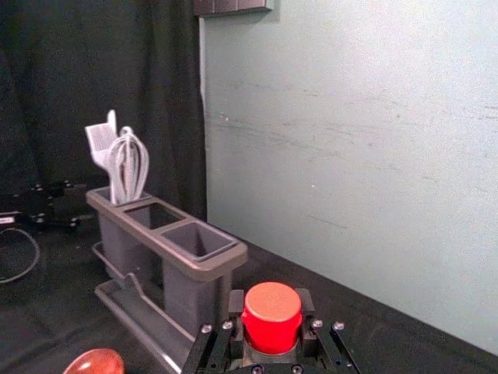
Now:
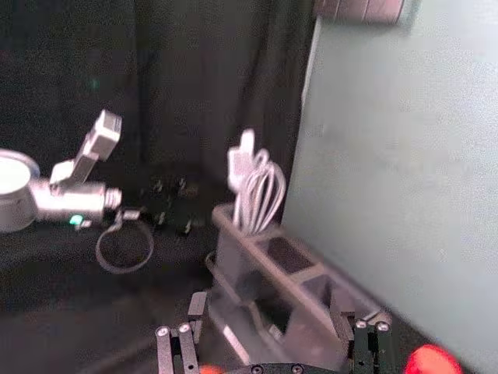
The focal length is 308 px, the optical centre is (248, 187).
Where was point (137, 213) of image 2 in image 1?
[10, 216]
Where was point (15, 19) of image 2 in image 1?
out of view
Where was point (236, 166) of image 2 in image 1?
[96, 141]
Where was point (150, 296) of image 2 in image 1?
[40, 303]
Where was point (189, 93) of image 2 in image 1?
[81, 102]
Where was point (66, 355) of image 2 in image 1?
out of view
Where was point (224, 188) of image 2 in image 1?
hidden
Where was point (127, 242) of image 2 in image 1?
[14, 258]
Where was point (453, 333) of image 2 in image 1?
[370, 282]
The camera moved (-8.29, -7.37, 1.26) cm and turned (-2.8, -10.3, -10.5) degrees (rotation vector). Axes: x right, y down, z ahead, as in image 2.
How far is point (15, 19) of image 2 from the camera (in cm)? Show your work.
In image 1: out of view, so can't triangulate
Depth ≈ 64.0 cm
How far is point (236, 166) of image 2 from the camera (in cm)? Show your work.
In image 1: (96, 141)
Lens distortion: small
With the camera's turn undone = (96, 141) rotated by (2.8, 10.3, 10.5) degrees = (170, 108)
Disparity in x = 170 - 236 = -66 px
Pixels from centre = 170 - 248 = -78 px
Depth = (focal length * move right - pixels from centre * move ahead) / disparity = (308 * (-8.29) - (-78) * 1.26) / (-66) = (-2553.32 - (-98.28)) / (-66) = -2455.04 / (-66) = 37.2 cm
